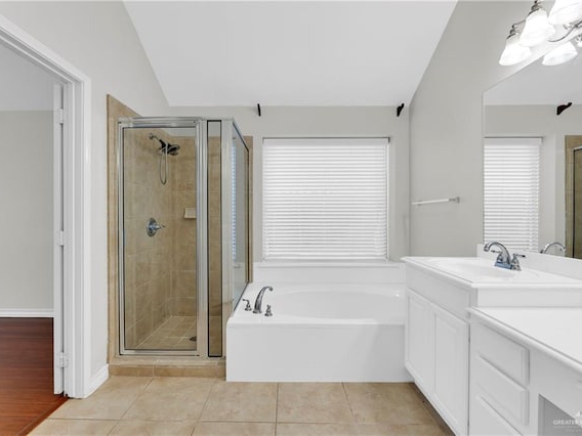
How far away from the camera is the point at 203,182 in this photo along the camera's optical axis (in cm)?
224

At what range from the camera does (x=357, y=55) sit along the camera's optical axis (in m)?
2.74

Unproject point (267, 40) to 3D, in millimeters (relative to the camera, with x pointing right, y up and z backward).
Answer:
(-194, 1473, -2604)

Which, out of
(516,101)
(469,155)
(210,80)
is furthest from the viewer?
(210,80)

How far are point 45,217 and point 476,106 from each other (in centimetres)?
408

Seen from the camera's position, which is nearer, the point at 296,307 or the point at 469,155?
the point at 469,155

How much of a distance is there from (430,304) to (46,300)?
3720mm

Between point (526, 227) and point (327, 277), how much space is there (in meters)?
1.80

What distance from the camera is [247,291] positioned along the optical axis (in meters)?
2.92

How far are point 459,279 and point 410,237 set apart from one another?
1893 mm

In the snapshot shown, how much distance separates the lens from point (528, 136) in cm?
172

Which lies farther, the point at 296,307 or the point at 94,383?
the point at 296,307

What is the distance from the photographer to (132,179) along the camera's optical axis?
91.8 inches

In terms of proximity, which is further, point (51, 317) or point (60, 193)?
point (51, 317)

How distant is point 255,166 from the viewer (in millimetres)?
3221

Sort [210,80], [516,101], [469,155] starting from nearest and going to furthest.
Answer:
1. [516,101]
2. [469,155]
3. [210,80]

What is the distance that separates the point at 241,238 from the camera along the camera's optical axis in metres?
2.82

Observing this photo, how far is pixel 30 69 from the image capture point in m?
2.65

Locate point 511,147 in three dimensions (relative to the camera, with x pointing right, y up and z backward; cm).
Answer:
(128, 41, -186)

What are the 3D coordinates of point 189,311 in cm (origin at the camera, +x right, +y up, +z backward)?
(-79, -72, -241)

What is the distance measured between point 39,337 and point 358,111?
367cm

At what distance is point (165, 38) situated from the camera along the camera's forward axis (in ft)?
8.44

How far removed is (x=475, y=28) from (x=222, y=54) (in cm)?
194
